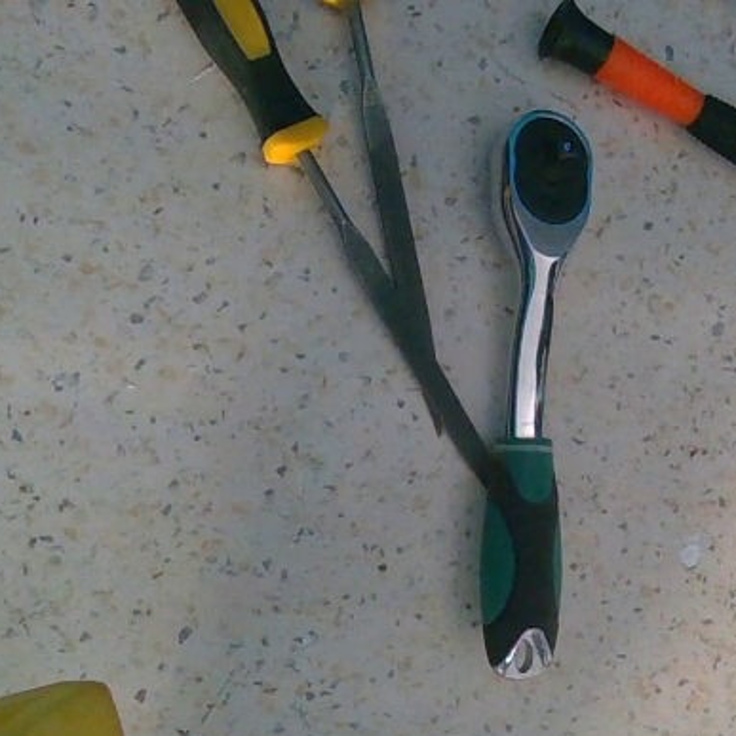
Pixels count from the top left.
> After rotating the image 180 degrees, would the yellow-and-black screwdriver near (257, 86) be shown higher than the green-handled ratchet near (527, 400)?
no
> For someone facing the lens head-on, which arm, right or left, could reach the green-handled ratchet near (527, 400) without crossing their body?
left
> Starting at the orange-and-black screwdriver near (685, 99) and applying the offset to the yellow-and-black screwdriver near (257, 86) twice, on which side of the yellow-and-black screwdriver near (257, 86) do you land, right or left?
left
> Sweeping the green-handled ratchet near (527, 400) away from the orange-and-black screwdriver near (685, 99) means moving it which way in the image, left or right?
left
